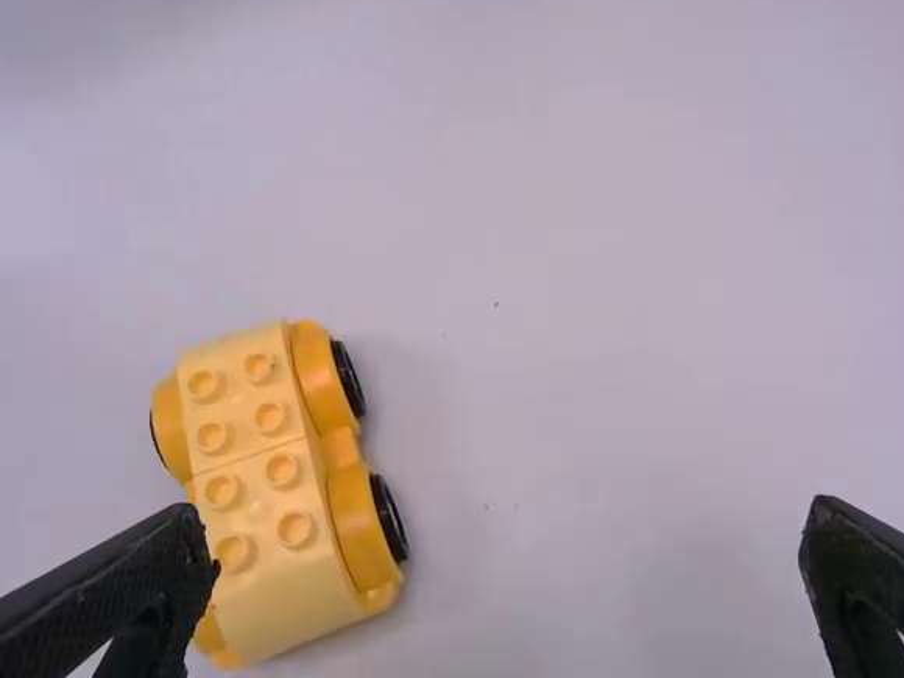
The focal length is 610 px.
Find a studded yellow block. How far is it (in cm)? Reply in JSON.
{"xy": [254, 413], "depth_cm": 16.9}
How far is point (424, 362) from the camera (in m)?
0.222
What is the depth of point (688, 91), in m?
0.288
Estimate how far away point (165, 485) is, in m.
0.201
